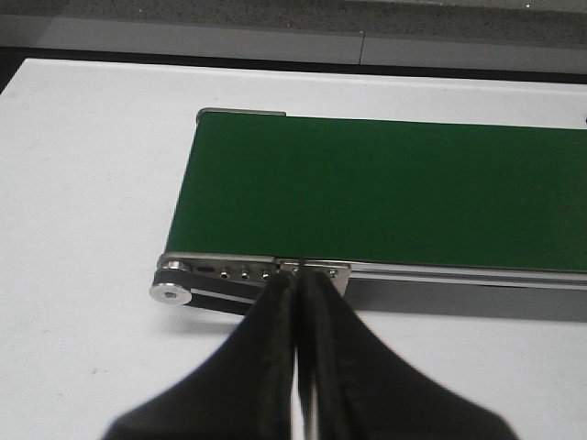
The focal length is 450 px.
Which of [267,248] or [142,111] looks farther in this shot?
[142,111]

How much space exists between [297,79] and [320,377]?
51.3cm

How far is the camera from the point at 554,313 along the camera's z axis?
36.2 cm

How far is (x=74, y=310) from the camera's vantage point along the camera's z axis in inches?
13.79

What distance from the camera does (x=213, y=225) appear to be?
323mm

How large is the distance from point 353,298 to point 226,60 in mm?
349

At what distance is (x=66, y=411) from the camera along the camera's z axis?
0.998 ft

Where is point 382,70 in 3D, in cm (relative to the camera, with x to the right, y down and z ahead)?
(11.1, -16.3, 56.7)

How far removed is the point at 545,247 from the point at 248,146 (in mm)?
237

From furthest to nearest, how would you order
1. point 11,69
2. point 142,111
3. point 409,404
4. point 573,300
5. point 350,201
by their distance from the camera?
point 11,69 > point 142,111 > point 573,300 > point 350,201 > point 409,404

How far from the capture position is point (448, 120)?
51.6 cm

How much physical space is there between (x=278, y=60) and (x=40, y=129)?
0.280m

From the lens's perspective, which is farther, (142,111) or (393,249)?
(142,111)

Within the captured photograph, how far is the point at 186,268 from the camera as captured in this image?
303 millimetres

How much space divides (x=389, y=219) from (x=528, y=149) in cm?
15.1

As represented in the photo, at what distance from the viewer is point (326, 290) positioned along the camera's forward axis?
10.6 centimetres

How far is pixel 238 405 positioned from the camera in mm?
60

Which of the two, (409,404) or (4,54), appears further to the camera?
(4,54)

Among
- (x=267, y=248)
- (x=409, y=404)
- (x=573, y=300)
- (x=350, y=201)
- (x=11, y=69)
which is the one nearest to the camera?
(x=409, y=404)

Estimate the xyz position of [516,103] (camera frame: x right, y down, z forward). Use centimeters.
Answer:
(26.5, -11.5, 54.0)

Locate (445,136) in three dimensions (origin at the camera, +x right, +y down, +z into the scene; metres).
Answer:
(0.132, -0.055, 0.394)

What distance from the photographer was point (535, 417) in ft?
1.022

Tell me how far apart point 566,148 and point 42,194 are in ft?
1.540
